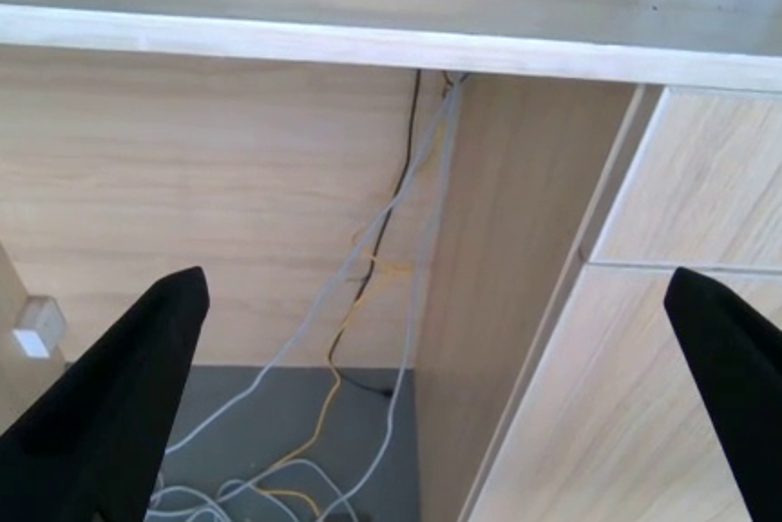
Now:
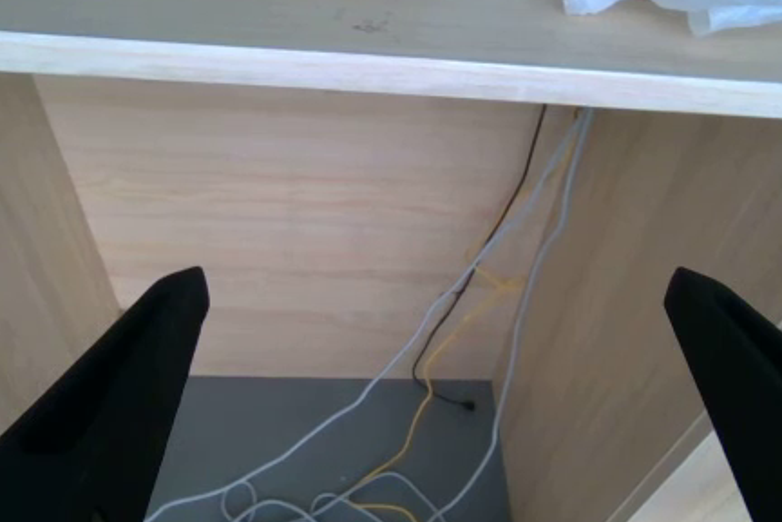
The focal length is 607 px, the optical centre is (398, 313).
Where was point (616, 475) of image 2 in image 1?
[471, 457]
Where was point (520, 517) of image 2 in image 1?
[424, 504]
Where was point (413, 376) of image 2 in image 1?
[324, 363]
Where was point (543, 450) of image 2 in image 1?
[437, 436]
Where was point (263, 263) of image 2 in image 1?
[163, 248]
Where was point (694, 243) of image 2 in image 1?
[519, 218]
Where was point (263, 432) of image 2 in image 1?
[177, 418]
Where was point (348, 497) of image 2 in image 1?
[255, 483]
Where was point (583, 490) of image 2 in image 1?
[455, 474]
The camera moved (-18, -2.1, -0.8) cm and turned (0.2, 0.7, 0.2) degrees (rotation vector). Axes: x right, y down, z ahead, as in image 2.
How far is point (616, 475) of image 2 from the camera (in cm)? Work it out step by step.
Same point in image 1: (471, 457)
Lens distortion: small
Without the rotation = (471, 457) rotated by (-0.2, -0.7, -0.2) degrees = (464, 459)
Parallax in x = 464 - 616 = -152 px
Pixels from centre = 464 - 398 = 66 px
Depth = (focal length · move right - pixels from centre · move ahead) / parallax = (607 · (-18) - 66 · (-0.8)) / (-152) = (-10926 - (-52.8)) / (-152) = -10873.2 / (-152) = 71.5 cm
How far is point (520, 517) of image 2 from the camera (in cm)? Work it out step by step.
Same point in image 1: (424, 504)
Lens distortion: small
Without the rotation = (424, 504) rotated by (-0.2, -0.7, -0.2) degrees = (417, 506)
Parallax in x = 417 - 520 = -103 px
Pixels from centre = 417 - 398 = 19 px
Depth = (focal length · move right - pixels from centre · move ahead) / parallax = (607 · (-18) - 19 · (-0.8)) / (-103) = (-10926 - (-15.2)) / (-103) = -10910.8 / (-103) = 105.9 cm
